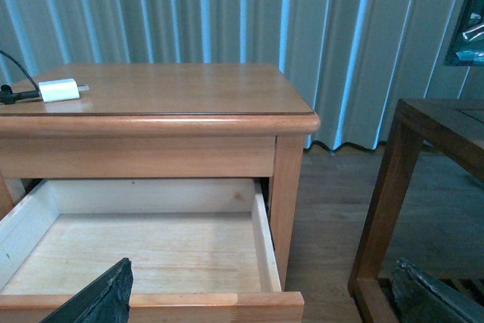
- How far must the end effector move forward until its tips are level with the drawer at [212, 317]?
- About 4.0 inches.
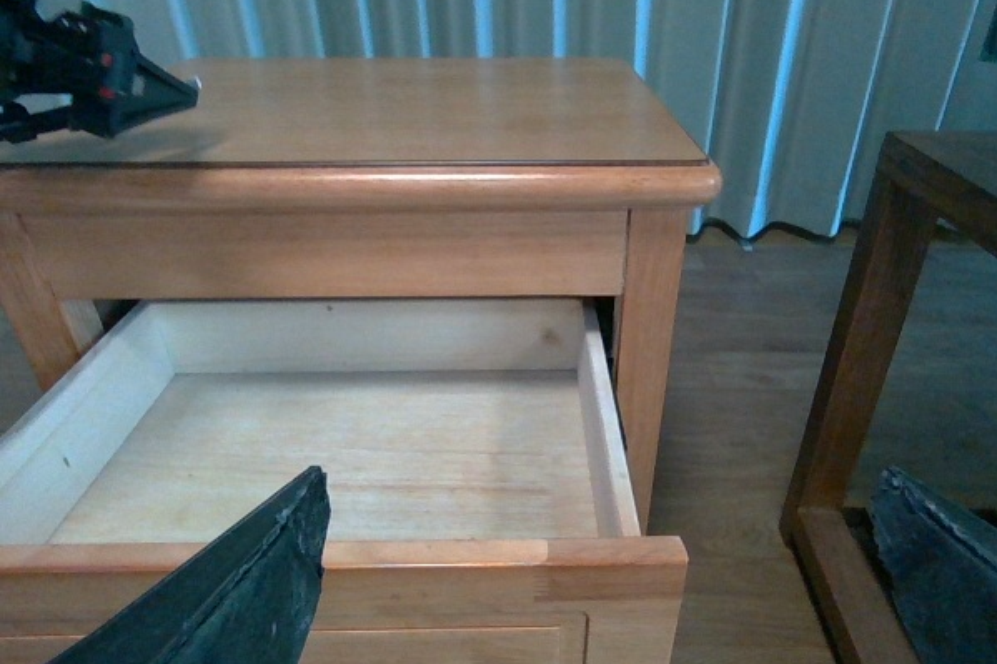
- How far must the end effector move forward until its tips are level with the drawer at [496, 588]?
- About 4.0 inches.
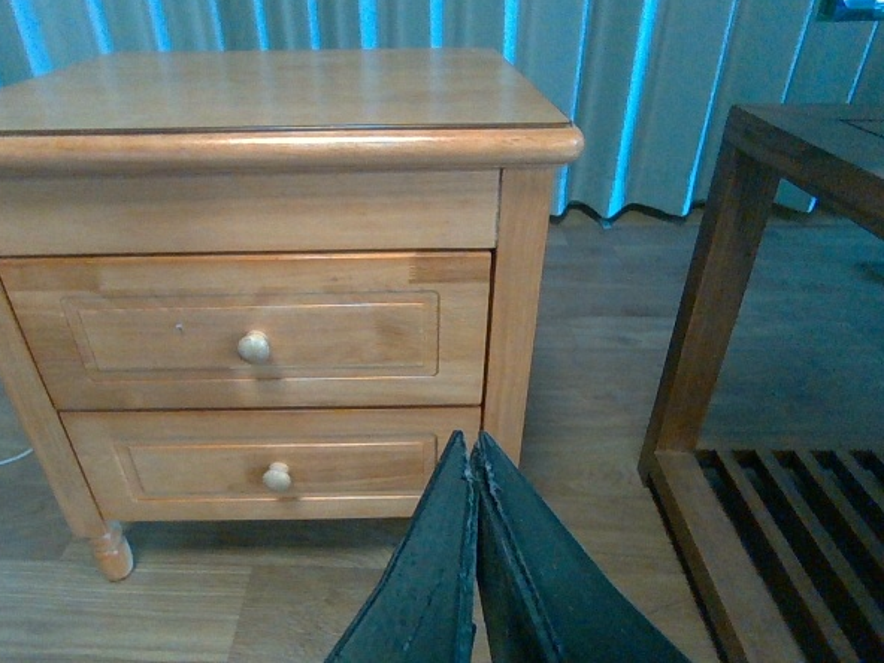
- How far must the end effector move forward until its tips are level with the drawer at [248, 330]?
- About 12.9 inches.
